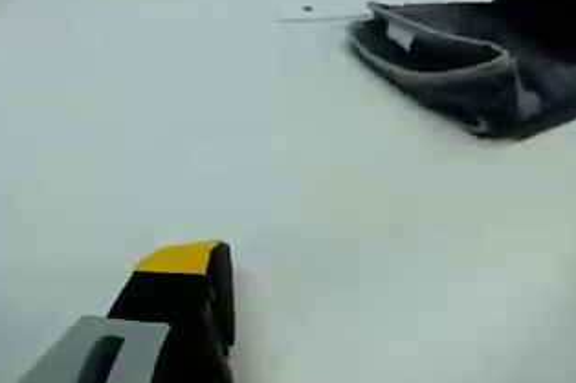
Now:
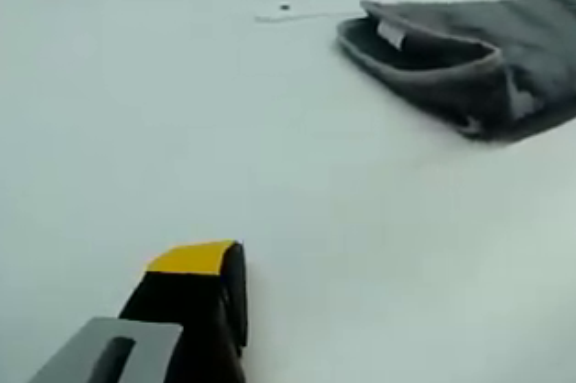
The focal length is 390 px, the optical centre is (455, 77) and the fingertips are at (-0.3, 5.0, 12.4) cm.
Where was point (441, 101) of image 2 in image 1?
[449, 102]
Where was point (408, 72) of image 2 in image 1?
[417, 73]
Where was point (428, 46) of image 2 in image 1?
[437, 48]
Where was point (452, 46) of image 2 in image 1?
[460, 48]
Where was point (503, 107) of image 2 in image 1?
[511, 107]
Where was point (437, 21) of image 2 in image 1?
[445, 22]
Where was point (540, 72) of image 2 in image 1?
[547, 73]
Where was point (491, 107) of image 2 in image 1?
[499, 107]
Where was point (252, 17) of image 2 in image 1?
[263, 17]
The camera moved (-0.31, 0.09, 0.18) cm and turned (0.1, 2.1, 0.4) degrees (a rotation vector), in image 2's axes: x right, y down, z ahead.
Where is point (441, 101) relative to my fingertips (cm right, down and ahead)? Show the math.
Match in image 1: (449, 102)
Lens distortion: small
With the camera's turn undone = (449, 102) rotated by (-0.1, -2.1, -0.4) degrees = (435, 103)
Parallax in x = 435 − 441 = -6 px, too small to triangulate
Estimated depth ≈ 22.9 cm
Right of the camera = (x − centre x) × depth ÷ focal length = (441 − 455) × 22.9 ÷ 390 = -0.8 cm
Down from the camera = (y − centre y) × depth ÷ focal length = (101 − 77) × 22.9 ÷ 390 = 1.4 cm
From the fingertips = (right, down, depth) − fingertips = (-0.8, 1.4, 22.9) − (-0.3, 5.0, 12.4) = (-0.5, -3.6, 10.5) cm
Between the fingers? no
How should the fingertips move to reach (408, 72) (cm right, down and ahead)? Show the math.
Match in image 1: (417, 73)
Lens distortion: small
With the camera's turn undone = (417, 73) rotated by (-0.1, -2.1, -0.4) degrees = (402, 74)
Parallax in x = 402 − 408 = -6 px, too small to triangulate
Estimated depth ≈ 23.2 cm
Right of the camera = (x − centre x) × depth ÷ focal length = (408 − 455) × 23.2 ÷ 390 = -2.8 cm
Down from the camera = (y − centre y) × depth ÷ focal length = (72 − 77) × 23.2 ÷ 390 = -0.3 cm
From the fingertips = (right, down, depth) − fingertips = (-2.8, -0.3, 23.2) − (-0.3, 5.0, 12.4) = (-2.5, -5.3, 10.8) cm
Between the fingers? no
